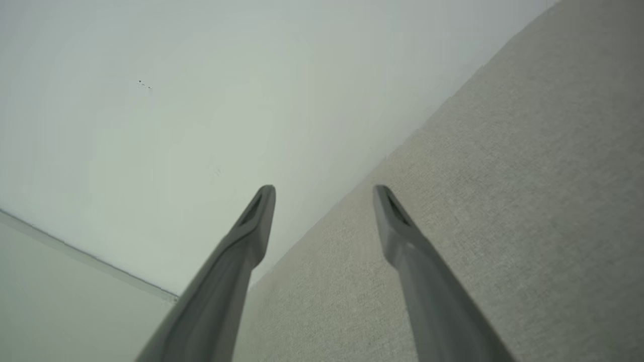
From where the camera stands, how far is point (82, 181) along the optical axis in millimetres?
735

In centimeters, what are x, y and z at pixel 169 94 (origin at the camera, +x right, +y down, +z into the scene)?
(-37.3, -20.7, 59.4)

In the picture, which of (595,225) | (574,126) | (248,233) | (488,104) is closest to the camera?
(248,233)

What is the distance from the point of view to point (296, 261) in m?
0.496

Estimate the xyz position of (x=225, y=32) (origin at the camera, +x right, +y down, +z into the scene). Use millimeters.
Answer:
(-206, -315, 523)

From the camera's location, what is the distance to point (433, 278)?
0.216 feet

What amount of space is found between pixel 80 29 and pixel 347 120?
65.6cm

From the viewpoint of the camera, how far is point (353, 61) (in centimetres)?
53.8

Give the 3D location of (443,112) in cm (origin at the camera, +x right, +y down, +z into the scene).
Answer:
(19.6, -10.5, 39.1)

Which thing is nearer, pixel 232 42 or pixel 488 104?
pixel 488 104

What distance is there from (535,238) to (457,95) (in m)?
0.289

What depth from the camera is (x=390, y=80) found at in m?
0.552

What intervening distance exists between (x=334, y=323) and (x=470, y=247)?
0.179m

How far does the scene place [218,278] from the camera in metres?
0.068

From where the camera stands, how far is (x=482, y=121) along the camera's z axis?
293mm

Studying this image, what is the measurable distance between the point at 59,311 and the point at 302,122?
974mm

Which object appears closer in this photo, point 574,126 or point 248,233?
point 248,233

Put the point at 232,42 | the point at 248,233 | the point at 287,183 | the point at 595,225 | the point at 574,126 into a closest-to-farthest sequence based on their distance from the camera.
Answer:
the point at 248,233
the point at 595,225
the point at 574,126
the point at 232,42
the point at 287,183

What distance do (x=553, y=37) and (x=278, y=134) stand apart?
1.720 ft

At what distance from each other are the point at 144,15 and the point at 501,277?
75.1 centimetres

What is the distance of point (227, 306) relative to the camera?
2.56 inches

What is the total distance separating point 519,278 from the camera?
0.551 feet

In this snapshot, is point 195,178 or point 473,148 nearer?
point 473,148
